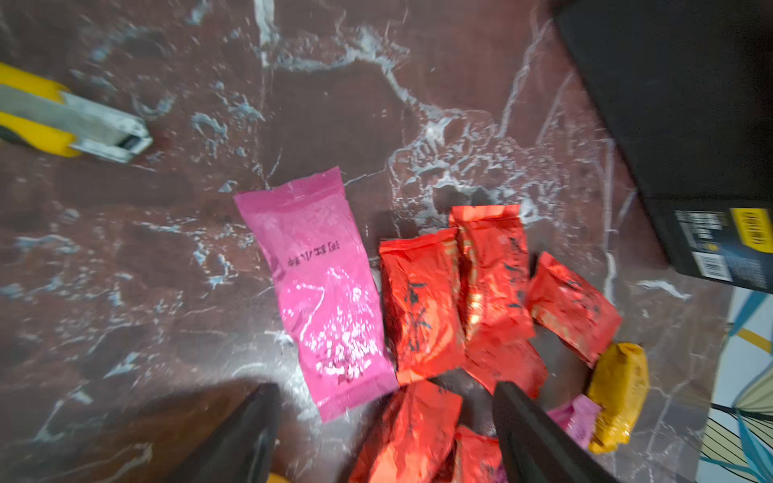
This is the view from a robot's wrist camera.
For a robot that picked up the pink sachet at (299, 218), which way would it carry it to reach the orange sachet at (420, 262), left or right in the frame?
right
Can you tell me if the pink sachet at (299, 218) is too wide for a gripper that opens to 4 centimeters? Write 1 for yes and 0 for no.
1
